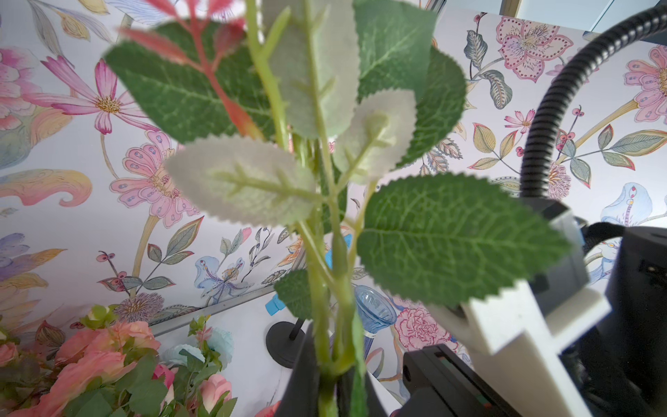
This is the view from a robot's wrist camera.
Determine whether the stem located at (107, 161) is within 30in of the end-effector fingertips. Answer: Yes.
